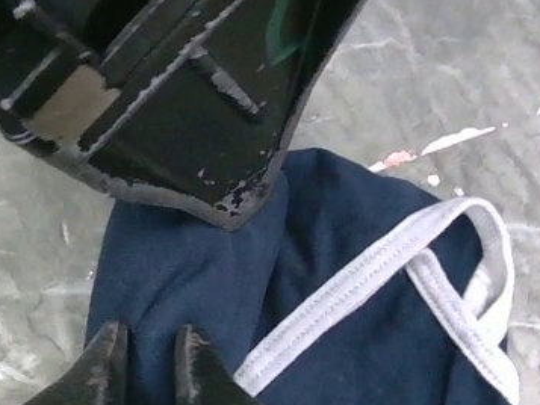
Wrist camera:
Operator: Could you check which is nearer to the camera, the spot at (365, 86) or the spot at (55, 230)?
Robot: The spot at (55, 230)
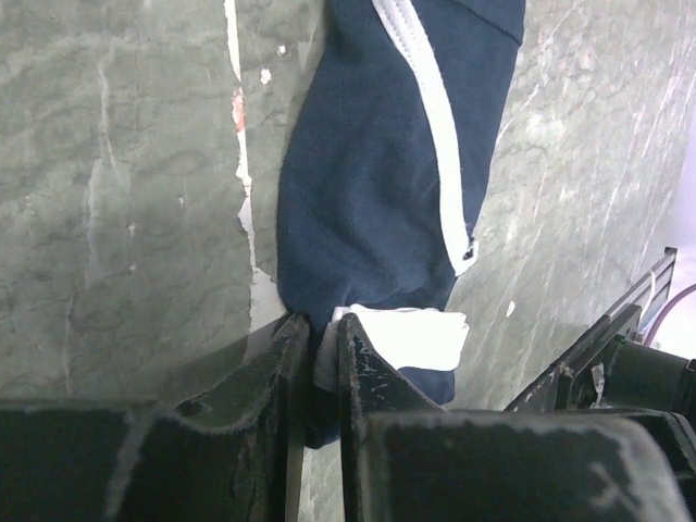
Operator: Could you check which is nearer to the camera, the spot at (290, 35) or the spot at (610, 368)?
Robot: The spot at (290, 35)
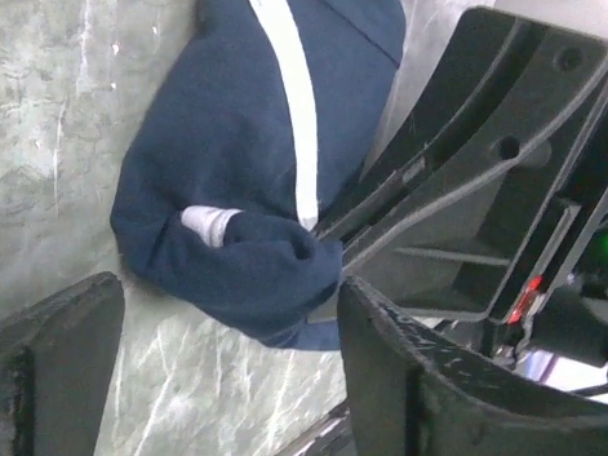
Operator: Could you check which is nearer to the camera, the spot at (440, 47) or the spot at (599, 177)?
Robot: The spot at (599, 177)
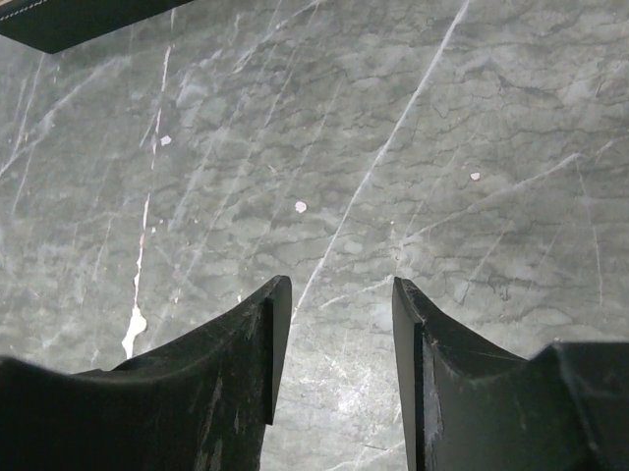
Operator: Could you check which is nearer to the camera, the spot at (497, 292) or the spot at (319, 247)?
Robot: The spot at (497, 292)
